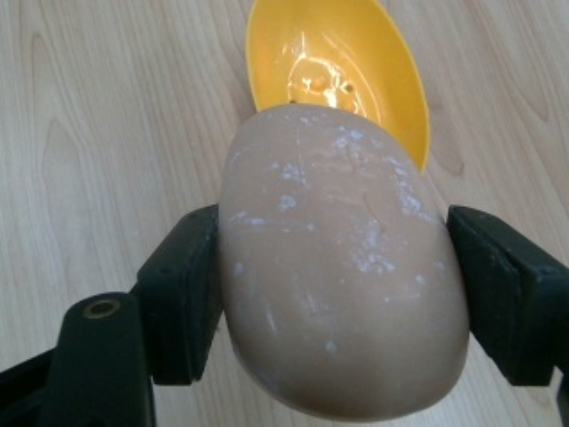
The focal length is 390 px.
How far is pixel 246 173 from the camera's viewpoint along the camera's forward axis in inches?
3.53

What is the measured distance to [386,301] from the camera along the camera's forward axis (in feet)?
0.239

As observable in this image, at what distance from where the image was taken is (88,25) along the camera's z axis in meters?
0.250

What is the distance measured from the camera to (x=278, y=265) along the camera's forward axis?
0.077m

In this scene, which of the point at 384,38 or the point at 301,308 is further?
the point at 384,38

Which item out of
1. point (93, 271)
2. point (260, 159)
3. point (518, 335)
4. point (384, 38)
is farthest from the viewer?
point (93, 271)

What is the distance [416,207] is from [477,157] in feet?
0.536

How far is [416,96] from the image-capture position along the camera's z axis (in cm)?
19.6

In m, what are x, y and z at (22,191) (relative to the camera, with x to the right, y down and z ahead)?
(-0.152, -0.013, 0.233)

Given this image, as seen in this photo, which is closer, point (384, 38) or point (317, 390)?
point (317, 390)

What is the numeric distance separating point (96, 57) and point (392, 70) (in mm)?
180

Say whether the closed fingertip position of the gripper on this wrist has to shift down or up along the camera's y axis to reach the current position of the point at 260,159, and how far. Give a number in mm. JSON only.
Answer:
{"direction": "up", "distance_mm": 19}

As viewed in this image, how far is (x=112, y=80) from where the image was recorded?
0.793ft

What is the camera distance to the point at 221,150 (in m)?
0.230

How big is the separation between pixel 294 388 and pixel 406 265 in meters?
0.032

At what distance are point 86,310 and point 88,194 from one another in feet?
0.601

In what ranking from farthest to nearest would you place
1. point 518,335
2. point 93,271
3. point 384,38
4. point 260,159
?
point 93,271
point 384,38
point 260,159
point 518,335

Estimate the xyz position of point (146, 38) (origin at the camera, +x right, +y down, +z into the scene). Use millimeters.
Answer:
(-86, -110, 246)

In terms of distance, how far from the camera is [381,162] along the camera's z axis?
88 millimetres

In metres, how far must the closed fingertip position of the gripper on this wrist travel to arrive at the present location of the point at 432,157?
0.139

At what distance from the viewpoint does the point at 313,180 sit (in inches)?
3.28

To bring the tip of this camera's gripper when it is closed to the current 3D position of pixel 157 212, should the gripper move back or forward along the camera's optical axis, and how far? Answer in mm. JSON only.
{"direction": "forward", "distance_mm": 114}

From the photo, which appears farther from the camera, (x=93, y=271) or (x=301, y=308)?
(x=93, y=271)

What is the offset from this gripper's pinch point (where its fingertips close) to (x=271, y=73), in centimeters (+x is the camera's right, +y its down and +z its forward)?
(-2.2, -8.0, 9.2)

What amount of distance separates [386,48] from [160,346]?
18.7 cm

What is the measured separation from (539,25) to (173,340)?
0.927ft

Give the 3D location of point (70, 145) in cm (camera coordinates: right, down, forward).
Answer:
(-12.7, -4.1, 23.6)
